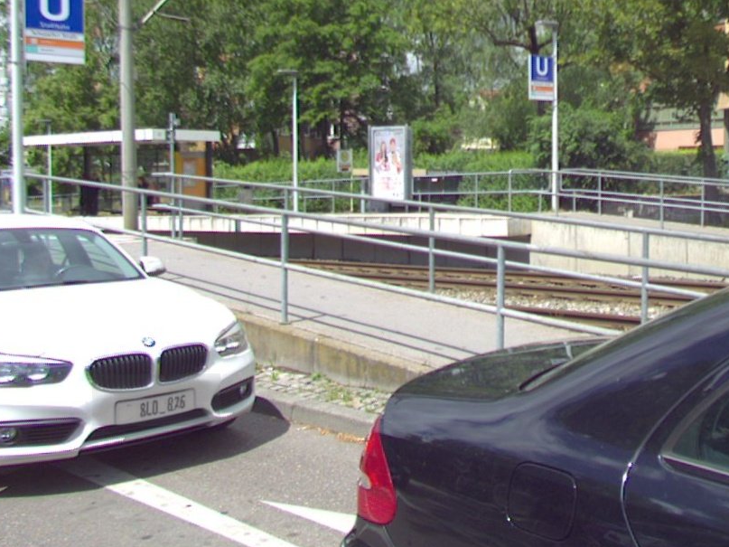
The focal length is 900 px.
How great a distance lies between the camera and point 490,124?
5716cm

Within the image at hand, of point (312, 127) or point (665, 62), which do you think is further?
point (312, 127)

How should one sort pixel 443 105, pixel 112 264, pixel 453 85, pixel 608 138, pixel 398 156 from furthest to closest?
1. pixel 443 105
2. pixel 453 85
3. pixel 608 138
4. pixel 398 156
5. pixel 112 264

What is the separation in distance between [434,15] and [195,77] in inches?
1061

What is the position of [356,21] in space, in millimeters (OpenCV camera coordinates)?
(-449, -13822, 50487)

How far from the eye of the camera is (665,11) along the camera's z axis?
75.0 feet

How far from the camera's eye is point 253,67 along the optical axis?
165ft

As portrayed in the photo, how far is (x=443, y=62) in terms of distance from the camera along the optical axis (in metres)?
63.4

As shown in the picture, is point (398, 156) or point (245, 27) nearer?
point (398, 156)

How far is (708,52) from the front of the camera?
83.2 ft

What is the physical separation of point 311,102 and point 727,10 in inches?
1203

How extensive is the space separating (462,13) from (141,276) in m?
32.9

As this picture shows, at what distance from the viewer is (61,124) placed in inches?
2249

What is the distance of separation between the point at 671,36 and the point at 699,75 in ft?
6.18

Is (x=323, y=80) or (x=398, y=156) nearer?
(x=398, y=156)

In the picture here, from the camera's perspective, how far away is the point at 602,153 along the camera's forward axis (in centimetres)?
2924

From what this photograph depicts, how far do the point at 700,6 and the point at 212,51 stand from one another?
121 ft

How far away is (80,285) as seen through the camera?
6042 mm

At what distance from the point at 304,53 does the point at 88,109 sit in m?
15.5

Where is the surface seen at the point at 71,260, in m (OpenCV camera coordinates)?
(-2.19, -0.11, 7.25)

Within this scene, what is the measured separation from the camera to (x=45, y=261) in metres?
7.17

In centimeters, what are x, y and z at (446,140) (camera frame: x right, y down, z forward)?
(490, -764, 5298)

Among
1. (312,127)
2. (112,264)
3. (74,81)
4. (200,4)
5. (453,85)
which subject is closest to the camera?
(112,264)
